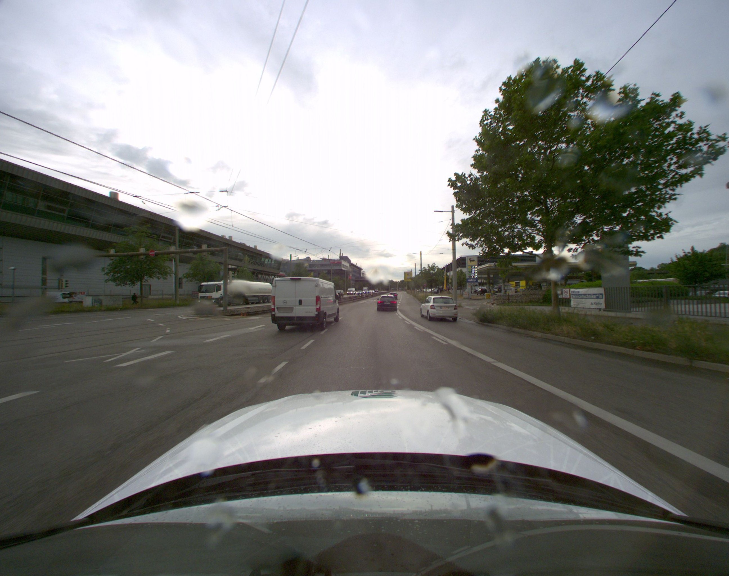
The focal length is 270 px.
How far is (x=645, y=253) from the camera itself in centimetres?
895

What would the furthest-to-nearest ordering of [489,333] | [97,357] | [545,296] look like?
[545,296] > [489,333] > [97,357]

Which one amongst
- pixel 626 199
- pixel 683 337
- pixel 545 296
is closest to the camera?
pixel 683 337

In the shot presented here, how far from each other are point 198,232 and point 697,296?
72.1 meters

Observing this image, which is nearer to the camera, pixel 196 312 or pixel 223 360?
pixel 223 360

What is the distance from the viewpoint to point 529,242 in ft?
40.9

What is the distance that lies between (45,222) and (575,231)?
53542 mm

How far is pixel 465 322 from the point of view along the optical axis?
14.7 meters

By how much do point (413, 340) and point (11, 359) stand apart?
1139 centimetres

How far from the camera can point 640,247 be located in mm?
9206

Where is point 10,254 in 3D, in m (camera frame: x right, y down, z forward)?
(-44.37, -3.84, 33.73)

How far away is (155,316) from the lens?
67.2 feet

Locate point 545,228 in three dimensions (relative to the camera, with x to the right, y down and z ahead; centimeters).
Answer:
(627, -202, 971)

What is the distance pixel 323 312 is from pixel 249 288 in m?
32.8

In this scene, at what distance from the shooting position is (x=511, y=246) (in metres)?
12.7

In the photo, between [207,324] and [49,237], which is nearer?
[207,324]

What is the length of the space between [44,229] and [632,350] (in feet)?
180

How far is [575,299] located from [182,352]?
20522 millimetres

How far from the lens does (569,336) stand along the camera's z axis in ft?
29.3

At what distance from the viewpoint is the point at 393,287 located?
914 inches

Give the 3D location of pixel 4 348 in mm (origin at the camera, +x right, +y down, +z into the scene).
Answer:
(-12310, 2062, 9186)

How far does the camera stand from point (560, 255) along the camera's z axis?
1172cm

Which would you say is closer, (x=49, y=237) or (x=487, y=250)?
(x=487, y=250)
